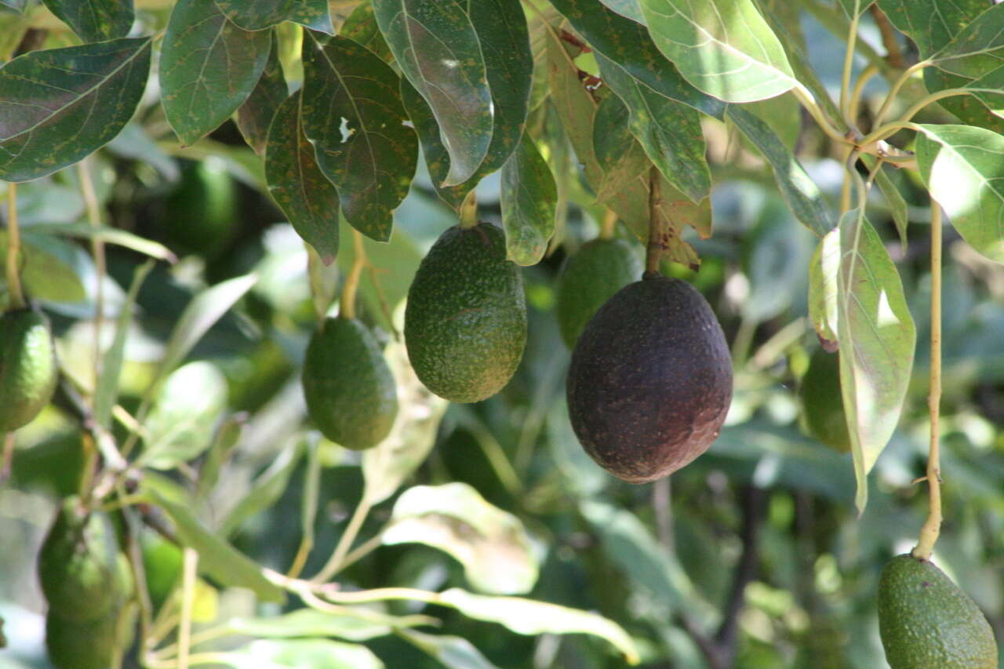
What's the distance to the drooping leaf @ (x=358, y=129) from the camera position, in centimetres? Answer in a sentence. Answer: Seen from the camera, the drooping leaf @ (x=358, y=129) lies at a depth of 82.0 cm.
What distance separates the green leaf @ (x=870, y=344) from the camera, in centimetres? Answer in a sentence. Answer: Along the camera's viewing axis, the green leaf @ (x=870, y=344) is 74.7 cm out.
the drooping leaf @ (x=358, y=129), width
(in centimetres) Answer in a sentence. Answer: A gripper closing on the drooping leaf @ (x=358, y=129) needs an opening of about 4.4 cm.
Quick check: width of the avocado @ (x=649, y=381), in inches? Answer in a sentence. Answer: In reality, the avocado @ (x=649, y=381) is 3.0 in wide.
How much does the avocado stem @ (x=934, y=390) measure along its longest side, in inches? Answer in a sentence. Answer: At full length, the avocado stem @ (x=934, y=390) measures close to 6.3 in.
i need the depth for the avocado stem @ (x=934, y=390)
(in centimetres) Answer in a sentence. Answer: Looking through the camera, the avocado stem @ (x=934, y=390) is about 80.8 cm away.
